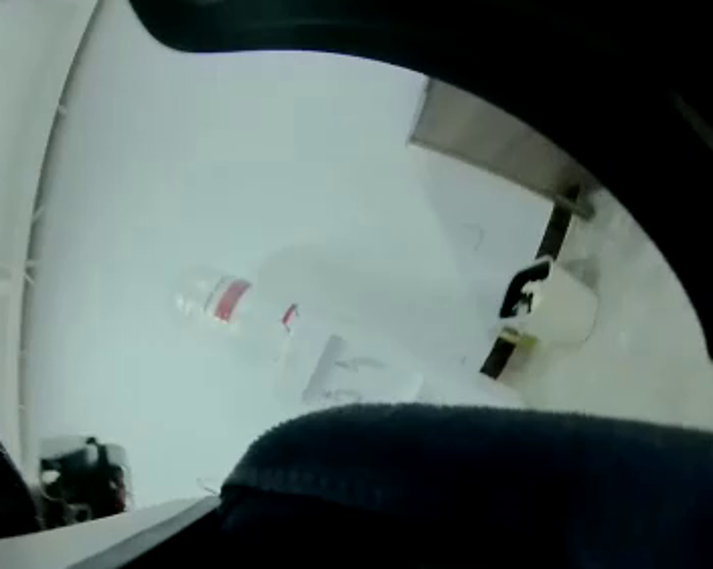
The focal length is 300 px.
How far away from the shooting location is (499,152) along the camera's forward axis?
41.37 inches

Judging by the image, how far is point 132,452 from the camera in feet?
4.517

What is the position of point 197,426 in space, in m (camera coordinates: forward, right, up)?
(1.367, -0.829, -0.758)

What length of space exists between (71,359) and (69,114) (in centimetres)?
161.9

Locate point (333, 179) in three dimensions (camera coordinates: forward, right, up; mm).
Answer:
(1328, -85, 450)

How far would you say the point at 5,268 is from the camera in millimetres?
1159

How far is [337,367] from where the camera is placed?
0.908 m

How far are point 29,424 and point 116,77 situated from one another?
2.749 metres

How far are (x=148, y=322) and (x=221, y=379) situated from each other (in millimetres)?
512

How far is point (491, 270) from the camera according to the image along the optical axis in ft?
4.418

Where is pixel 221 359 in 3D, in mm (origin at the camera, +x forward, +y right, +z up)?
(1354, -644, -356)

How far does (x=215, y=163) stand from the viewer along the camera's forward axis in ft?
4.330

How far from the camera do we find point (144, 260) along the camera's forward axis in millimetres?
1334

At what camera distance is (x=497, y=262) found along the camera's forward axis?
1.346 m

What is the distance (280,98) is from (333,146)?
339mm

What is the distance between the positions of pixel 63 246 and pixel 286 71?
1604 mm

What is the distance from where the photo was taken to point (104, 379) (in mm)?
1361

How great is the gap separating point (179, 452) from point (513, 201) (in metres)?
2.111
